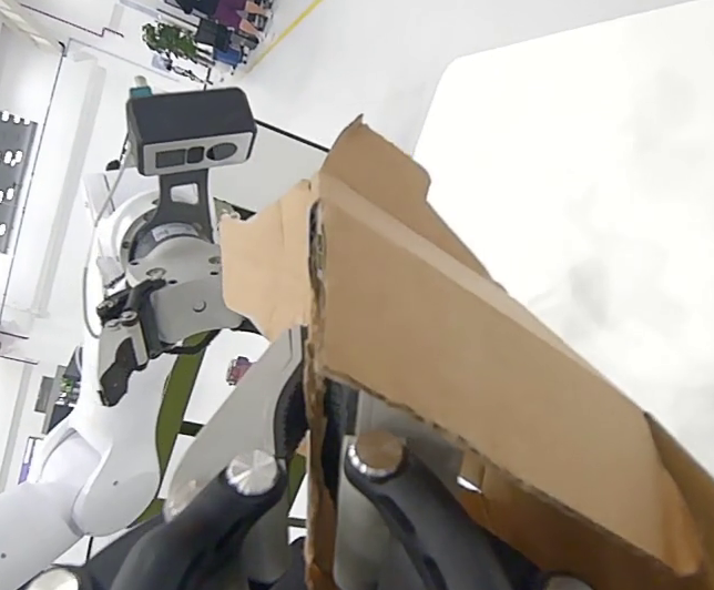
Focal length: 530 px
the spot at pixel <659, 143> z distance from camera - 370 millimeters
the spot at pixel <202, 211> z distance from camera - 373 millimeters
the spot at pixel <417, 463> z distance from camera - 85 millimeters
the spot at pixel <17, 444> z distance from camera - 5712 millimeters
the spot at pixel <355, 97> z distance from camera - 2932 millimeters
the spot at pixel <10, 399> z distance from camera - 5758 millimeters
